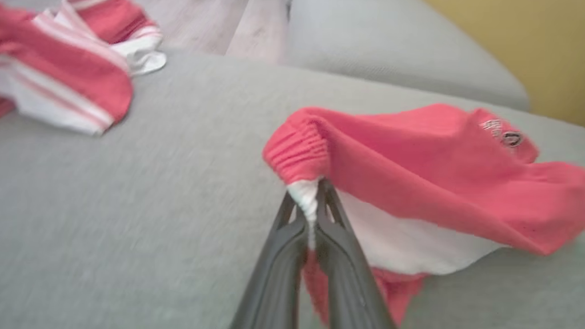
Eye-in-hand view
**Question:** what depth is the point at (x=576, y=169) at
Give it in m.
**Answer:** 0.21 m

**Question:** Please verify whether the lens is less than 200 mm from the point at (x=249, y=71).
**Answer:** no

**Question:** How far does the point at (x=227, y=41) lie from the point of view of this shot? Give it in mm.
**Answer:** 1300 mm

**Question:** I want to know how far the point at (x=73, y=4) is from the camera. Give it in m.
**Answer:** 0.28 m

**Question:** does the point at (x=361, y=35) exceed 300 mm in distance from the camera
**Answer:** yes

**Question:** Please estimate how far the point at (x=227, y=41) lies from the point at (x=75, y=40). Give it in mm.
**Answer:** 1165 mm

